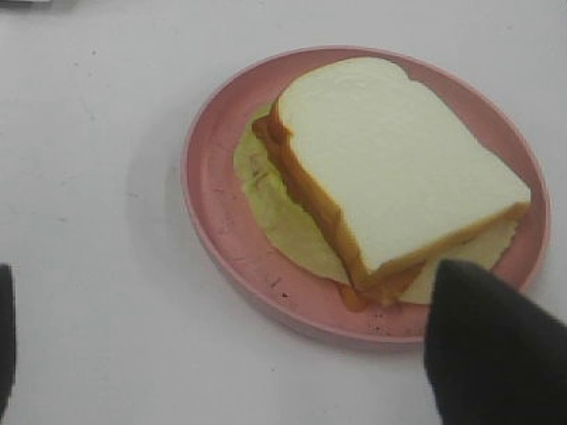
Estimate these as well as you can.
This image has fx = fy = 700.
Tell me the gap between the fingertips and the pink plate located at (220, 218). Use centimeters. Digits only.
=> 28.5
